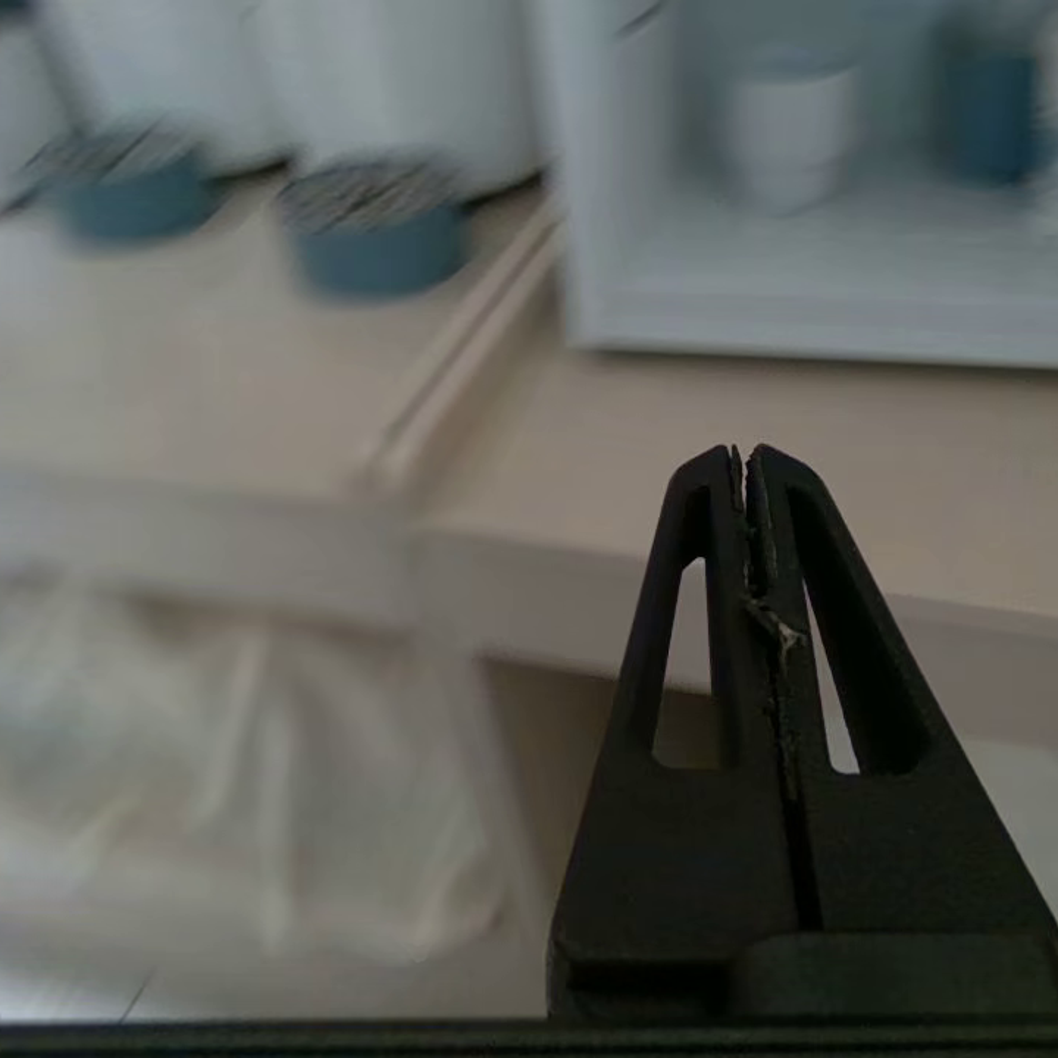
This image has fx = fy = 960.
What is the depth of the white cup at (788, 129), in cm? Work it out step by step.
Actual span ≈ 7.3 cm
Edges: (726, 129), (858, 129)
Span in the image = 858 - 726 = 132 px
Distance from the camera = focal length · actual span / span in the image = 960 · 7.3 / 132 = 53.1 cm
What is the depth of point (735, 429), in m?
0.48
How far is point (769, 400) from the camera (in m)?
0.50
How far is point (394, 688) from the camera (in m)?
0.78
